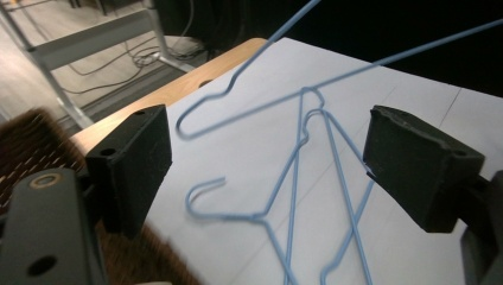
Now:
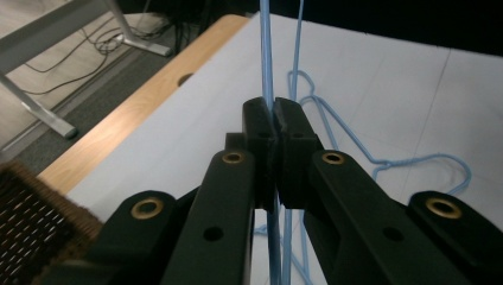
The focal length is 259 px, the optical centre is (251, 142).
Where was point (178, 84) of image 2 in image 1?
[199, 86]
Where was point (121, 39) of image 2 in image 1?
[157, 56]
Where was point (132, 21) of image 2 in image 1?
[170, 43]
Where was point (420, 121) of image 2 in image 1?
hidden
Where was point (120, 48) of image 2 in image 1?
[154, 63]
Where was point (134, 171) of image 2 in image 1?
hidden
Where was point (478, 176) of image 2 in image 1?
hidden
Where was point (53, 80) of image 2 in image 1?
[89, 83]
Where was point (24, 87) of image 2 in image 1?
[63, 85]
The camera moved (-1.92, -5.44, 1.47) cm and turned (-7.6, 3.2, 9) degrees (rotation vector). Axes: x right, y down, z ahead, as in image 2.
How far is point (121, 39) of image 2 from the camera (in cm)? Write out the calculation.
In image 1: (157, 56)
Lens distortion: small
Without the rotation = (157, 56) rotated by (7.6, -3.2, -9) degrees = (119, 32)
Shift in y = 32 − 39 = -7 px, too small to triangulate
Depth by eye ≈ 186.4 cm
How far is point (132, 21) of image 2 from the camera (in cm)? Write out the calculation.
In image 1: (170, 43)
Lens distortion: small
Without the rotation = (170, 43) rotated by (7.6, -3.2, -9) degrees = (130, 15)
Shift in y = 15 − 21 = -6 px, too small to triangulate
Depth by eye ≈ 198.6 cm
